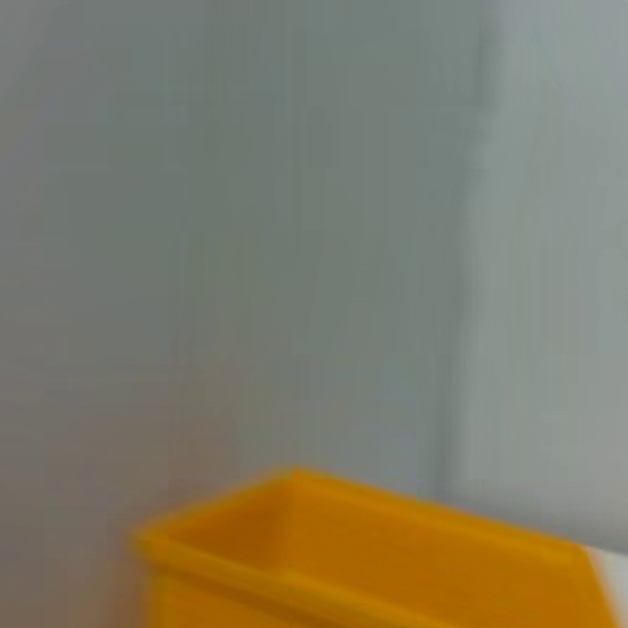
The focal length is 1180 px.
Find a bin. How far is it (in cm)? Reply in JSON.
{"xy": [342, 539], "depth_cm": 67.1}
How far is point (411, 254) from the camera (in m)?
0.892
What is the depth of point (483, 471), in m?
0.994
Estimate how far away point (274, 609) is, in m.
0.544
